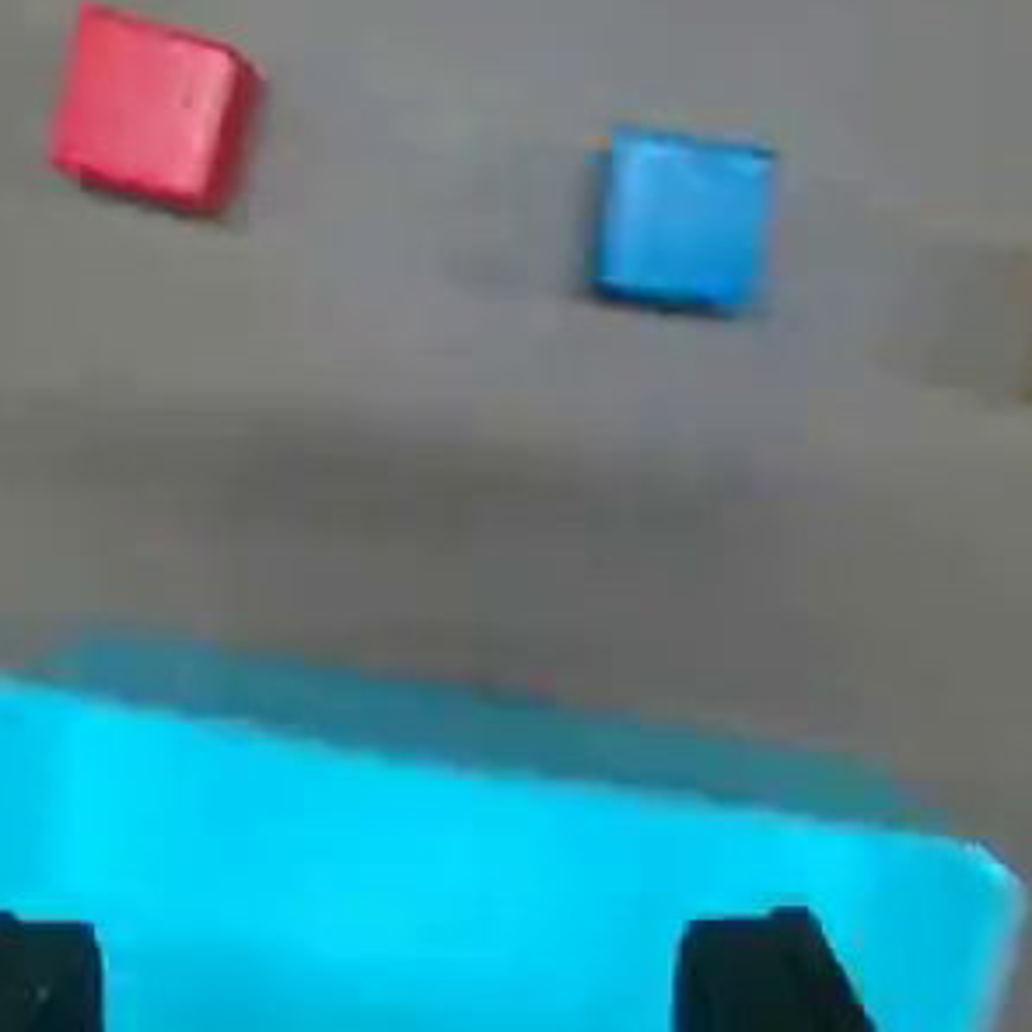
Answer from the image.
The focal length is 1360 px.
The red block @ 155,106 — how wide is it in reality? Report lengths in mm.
about 61 mm
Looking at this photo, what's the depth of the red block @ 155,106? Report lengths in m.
about 0.410 m
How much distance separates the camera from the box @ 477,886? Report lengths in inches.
about 19.8 in
